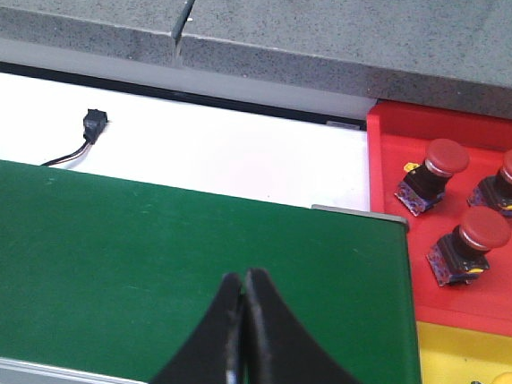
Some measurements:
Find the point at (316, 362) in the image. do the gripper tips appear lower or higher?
Higher
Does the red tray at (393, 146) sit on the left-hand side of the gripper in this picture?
Nope
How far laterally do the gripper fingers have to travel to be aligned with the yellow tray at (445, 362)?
15.9 cm to the right
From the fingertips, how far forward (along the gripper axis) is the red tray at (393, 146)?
38.6 cm
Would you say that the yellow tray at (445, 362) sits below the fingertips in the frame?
Yep
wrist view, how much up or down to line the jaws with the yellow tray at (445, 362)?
18.6 cm down
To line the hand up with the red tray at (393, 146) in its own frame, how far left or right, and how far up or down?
16.6 cm to the right / 6.3 cm down
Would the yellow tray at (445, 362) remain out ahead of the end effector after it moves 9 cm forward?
Yep
